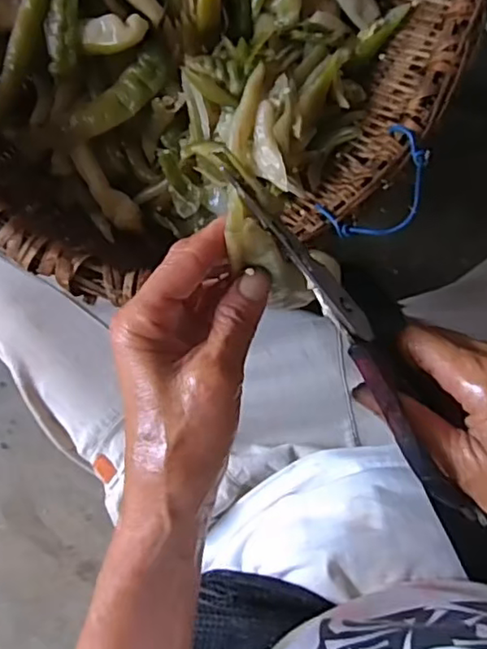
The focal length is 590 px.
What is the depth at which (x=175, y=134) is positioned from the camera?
41.0cm

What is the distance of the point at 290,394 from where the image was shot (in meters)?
0.458

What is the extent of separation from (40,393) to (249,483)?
172 millimetres

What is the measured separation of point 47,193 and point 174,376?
220 mm

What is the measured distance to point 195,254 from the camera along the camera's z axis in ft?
0.903

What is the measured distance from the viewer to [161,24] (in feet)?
1.262

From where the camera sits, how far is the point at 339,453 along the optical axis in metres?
0.435

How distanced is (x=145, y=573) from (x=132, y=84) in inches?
11.65

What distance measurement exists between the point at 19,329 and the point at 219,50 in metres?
0.251

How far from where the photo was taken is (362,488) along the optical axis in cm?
40.8

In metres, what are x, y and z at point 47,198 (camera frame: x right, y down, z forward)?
(-0.143, -0.093, 0.416)

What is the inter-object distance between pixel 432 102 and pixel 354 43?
0.287 ft

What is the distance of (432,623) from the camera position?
305 millimetres

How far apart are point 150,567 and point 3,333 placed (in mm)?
239

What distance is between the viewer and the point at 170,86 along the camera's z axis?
39.1 centimetres

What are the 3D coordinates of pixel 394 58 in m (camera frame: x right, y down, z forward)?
(0.104, -0.185, 0.396)

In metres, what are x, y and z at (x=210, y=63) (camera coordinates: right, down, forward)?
(-0.023, -0.180, 0.385)

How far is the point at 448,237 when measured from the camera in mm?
807
